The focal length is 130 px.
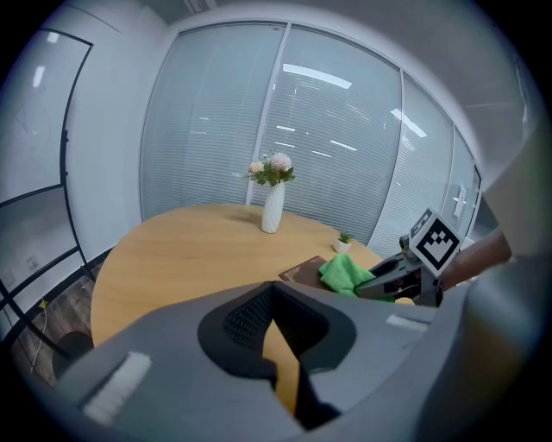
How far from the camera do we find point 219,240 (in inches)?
15.13

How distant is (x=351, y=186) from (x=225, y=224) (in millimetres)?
900

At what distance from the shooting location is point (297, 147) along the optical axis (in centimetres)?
80.3

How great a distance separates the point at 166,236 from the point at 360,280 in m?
0.500

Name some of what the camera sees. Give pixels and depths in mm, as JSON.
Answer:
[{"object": "cloth", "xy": [345, 273], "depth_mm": 220}]

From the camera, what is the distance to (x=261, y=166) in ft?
1.365

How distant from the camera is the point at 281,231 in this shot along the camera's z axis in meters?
0.557

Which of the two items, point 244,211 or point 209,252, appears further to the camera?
point 244,211

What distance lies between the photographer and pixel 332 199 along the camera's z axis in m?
0.911

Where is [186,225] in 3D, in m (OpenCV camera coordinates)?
(-0.312, 0.022, 0.414)

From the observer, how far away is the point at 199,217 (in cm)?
50.6

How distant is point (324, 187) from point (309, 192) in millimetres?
119

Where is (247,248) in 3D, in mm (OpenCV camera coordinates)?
(-82, 86, 380)

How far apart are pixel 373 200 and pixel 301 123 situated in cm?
81.5

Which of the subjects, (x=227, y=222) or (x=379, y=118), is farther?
(x=379, y=118)

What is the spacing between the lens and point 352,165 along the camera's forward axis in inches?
32.70

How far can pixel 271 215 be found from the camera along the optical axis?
19.05 inches

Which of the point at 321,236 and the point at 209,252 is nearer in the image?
the point at 209,252
